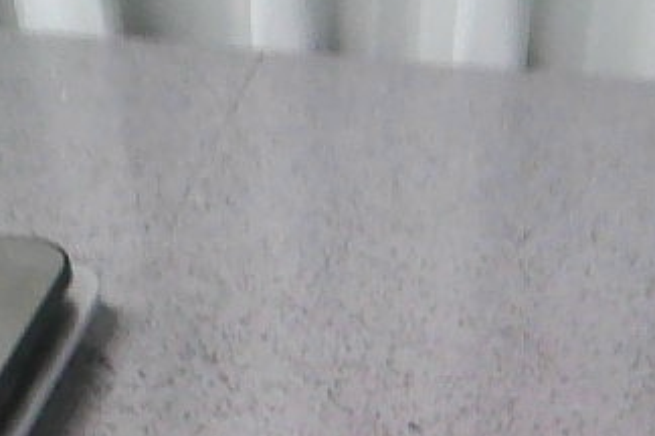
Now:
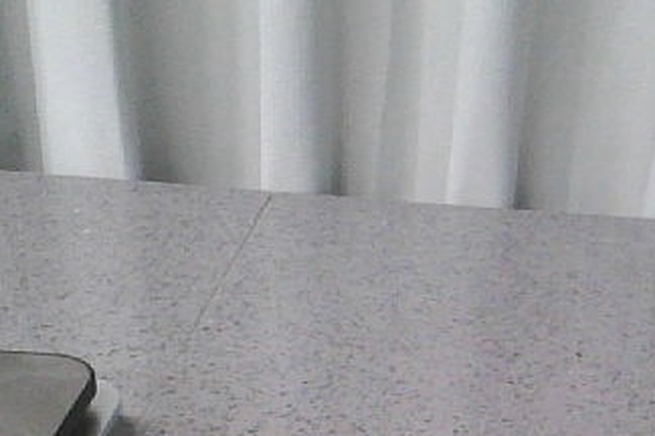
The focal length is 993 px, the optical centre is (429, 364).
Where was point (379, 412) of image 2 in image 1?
[379, 300]
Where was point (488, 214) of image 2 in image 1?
[497, 77]
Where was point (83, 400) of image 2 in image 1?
[58, 288]
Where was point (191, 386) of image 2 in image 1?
[178, 270]
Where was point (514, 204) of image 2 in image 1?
[526, 65]
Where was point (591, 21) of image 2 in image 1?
out of view
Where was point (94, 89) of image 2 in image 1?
out of view
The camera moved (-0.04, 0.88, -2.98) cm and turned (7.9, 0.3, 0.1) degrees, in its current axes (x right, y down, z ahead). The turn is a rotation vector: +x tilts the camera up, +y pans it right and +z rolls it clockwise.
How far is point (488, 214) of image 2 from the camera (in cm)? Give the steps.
In image 1: (497, 77)
Lens distortion: small
Without the rotation = (497, 77) rotated by (-7.9, -0.3, -0.1) degrees = (489, 221)
Disparity in y = 221 - 214 = 7 px, too small to triangulate
Depth by eye ≈ 68.0 cm
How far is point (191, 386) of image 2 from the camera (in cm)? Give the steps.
In image 1: (178, 270)
Lens distortion: small
Without the rotation = (178, 270) rotated by (-7.9, -0.3, -0.1) degrees = (173, 408)
Disparity in y = 408 - 386 = 22 px
Pixels from centre = 408 - 364 = 44 px
Depth = (focal length × move down - pixels from centre × move ahead) / disparity = (993 × 0.88 - 44 × (-2.98)) / 22 = (873.84 - (-131.12)) / 22 = 1004.96 / 22 = 45.7 cm
